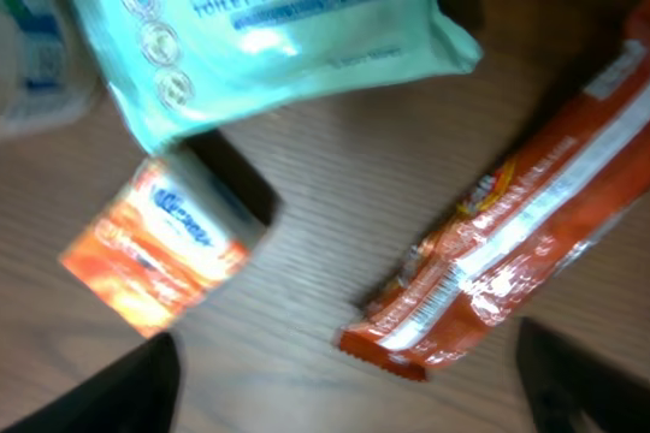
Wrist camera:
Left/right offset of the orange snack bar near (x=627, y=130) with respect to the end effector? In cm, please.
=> right 9.5
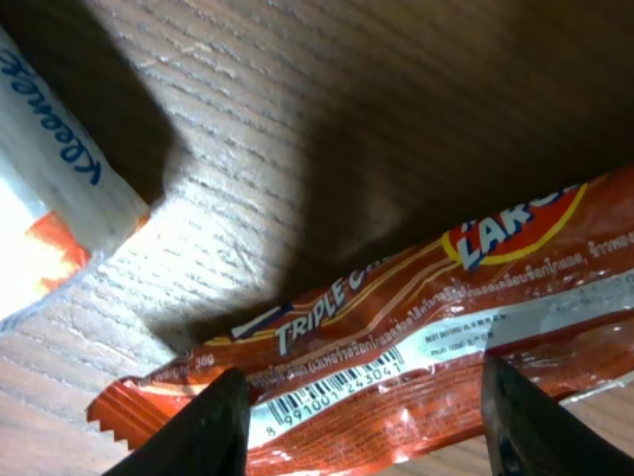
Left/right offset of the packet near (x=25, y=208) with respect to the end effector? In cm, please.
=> left 5.0
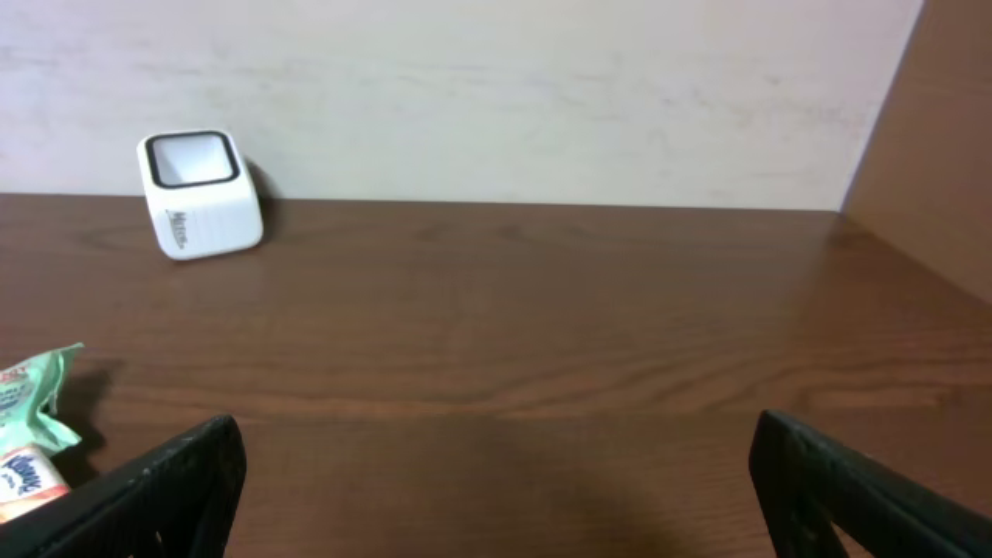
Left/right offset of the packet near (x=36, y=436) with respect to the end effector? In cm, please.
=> left 23.2
